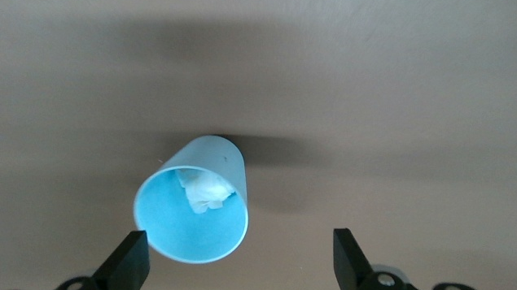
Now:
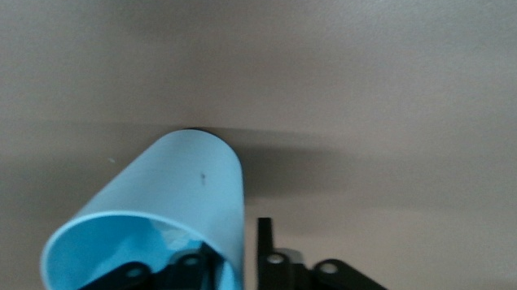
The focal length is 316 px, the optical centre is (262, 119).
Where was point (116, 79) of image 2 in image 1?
[167, 101]
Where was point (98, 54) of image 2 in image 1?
[158, 86]
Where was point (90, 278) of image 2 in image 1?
[157, 222]
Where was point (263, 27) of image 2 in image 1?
[260, 67]
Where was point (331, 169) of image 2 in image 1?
[308, 157]
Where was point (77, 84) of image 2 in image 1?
[142, 105]
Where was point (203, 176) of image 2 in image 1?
[225, 158]
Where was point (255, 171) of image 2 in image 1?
[257, 161]
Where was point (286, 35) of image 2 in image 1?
[274, 71]
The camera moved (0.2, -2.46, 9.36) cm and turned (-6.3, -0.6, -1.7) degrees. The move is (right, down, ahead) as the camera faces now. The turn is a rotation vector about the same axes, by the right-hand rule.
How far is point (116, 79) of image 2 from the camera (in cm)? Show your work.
In image 1: (167, 101)
Lens distortion: small
Without the rotation = (167, 101) rotated by (6.3, 0.6, 1.7) degrees = (170, 63)
Parallax in x = 170 - 116 = 54 px
Pixels from centre = 170 - 262 = -92 px
Depth = (focal length * move right - pixels from centre * move ahead) / parallax = (316 * 0.2 - (-92) * 9.36) / 54 = (63.2 - (-861.12)) / 54 = 924.32 / 54 = 17.1 cm
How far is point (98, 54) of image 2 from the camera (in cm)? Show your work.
In image 1: (158, 86)
Lens distortion: small
Without the rotation = (158, 86) rotated by (6.3, 0.6, 1.7) degrees = (161, 47)
Parallax in x = 161 - 98 = 63 px
Pixels from centre = 161 - 262 = -101 px
Depth = (focal length * move right - pixels from centre * move ahead) / parallax = (316 * 0.2 - (-101) * 9.36) / 63 = (63.2 - (-945.36)) / 63 = 1008.56 / 63 = 16.0 cm
